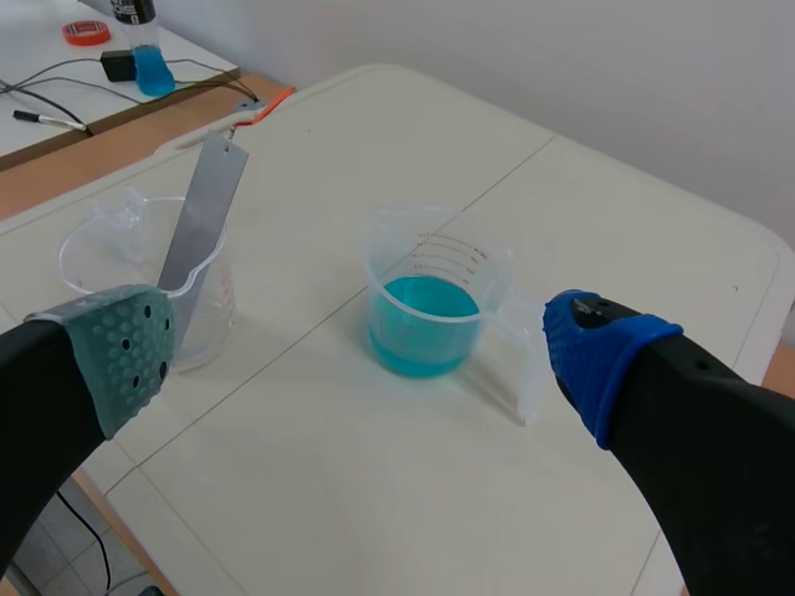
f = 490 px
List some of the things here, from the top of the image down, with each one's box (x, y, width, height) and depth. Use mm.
- plastic bottle: [111, 0, 64, 97]; 930 mm
- black power adapter: [101, 50, 36, 32]; 939 mm
- clear plastic measuring cup: [58, 187, 178, 183]; 319 mm
- clear plastic measuring cup: [363, 207, 185, 213]; 351 mm

